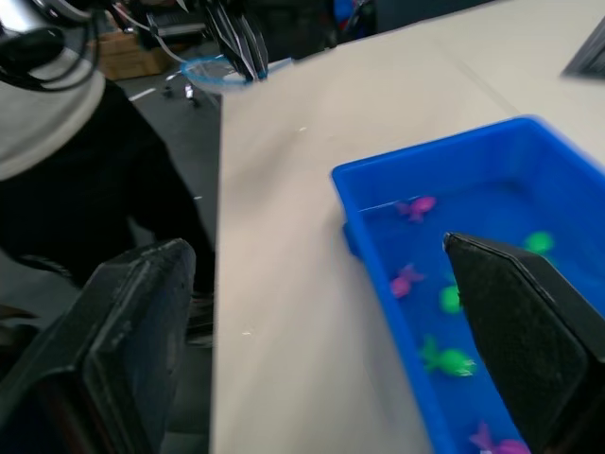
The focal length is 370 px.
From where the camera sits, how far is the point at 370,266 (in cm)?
25.5

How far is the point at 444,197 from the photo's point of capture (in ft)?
1.159

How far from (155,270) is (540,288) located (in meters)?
0.071

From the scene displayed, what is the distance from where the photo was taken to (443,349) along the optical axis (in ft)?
0.825

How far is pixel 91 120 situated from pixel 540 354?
75.4cm

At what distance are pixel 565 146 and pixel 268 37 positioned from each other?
0.243 metres

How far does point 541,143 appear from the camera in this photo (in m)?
0.310

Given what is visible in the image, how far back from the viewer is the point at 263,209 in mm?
424

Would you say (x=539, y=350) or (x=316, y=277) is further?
(x=316, y=277)

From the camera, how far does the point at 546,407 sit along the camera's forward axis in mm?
64

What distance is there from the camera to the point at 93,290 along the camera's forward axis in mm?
65

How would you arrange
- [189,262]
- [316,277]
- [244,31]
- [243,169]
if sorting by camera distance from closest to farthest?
[189,262]
[244,31]
[316,277]
[243,169]

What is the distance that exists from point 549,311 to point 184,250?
7.7 cm

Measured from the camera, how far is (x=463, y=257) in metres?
0.091

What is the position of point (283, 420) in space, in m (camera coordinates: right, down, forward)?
(-0.014, 0.140, 0.263)

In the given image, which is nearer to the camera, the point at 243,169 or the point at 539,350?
the point at 539,350

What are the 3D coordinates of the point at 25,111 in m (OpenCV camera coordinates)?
(-0.422, -0.172, 0.557)

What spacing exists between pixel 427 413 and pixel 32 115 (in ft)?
2.196

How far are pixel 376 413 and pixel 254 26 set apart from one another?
26.8cm

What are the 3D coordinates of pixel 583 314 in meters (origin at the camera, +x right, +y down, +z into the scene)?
(0.046, 0.015, 0.060)

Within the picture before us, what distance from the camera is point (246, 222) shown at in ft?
1.364

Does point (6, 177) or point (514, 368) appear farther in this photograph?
point (6, 177)

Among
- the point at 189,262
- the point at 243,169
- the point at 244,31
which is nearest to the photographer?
the point at 189,262
